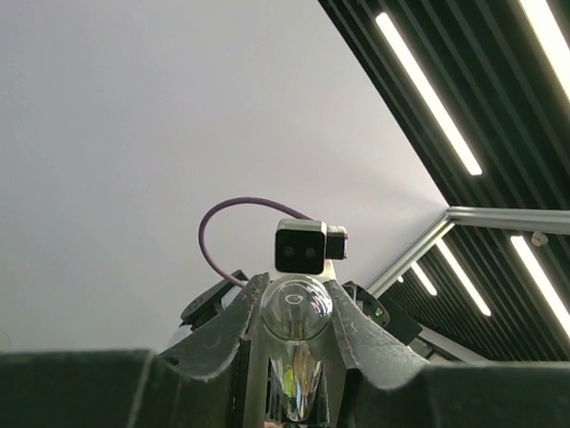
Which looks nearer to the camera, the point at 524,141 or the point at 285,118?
the point at 285,118

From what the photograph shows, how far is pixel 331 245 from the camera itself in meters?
0.354

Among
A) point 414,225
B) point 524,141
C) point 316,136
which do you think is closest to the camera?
point 316,136

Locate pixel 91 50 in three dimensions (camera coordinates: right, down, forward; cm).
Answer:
(-35.8, -30.5, 80.3)

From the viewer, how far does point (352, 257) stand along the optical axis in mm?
956

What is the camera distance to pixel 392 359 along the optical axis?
0.244ft

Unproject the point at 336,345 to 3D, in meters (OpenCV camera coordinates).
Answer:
(0.011, 0.029, 0.090)

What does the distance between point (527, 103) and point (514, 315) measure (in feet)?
6.624

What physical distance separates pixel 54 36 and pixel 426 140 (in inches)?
110.21

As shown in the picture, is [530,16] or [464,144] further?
[464,144]

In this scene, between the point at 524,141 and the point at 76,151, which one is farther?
the point at 524,141

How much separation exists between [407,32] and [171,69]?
7.381 ft

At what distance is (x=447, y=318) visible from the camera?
418.6 centimetres

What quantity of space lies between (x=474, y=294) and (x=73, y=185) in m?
3.642

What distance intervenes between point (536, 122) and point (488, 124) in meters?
0.307

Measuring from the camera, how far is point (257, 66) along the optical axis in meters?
0.879

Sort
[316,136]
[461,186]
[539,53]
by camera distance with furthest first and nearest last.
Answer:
[461,186], [539,53], [316,136]

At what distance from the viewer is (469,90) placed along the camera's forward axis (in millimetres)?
2540

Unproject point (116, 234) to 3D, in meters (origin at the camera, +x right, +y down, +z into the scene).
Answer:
(-0.327, 0.041, 0.828)

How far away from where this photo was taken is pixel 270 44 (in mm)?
884

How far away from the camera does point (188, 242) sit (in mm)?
863

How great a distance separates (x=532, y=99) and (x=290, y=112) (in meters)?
1.806

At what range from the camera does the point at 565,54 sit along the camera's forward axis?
1811 mm
